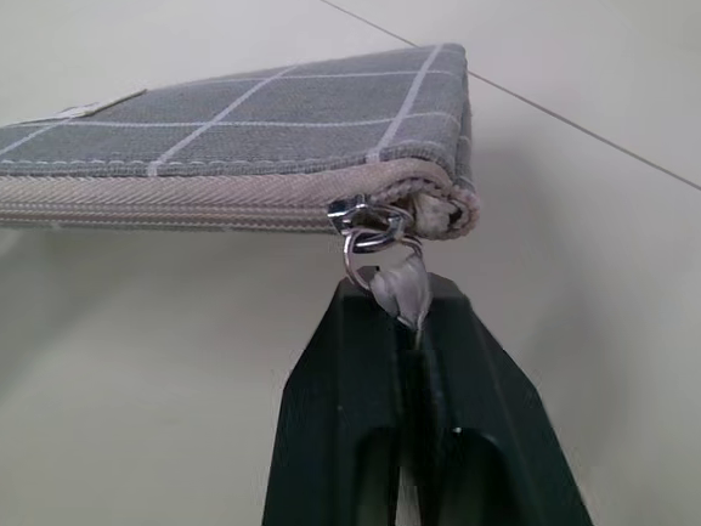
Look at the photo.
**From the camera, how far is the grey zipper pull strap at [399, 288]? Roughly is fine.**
7 cm

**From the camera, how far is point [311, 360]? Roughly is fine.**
7 cm

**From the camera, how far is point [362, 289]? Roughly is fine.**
8 cm

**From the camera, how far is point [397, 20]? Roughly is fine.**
27 cm

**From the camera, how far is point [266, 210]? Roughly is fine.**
8 cm

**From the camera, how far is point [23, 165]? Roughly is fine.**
10 cm

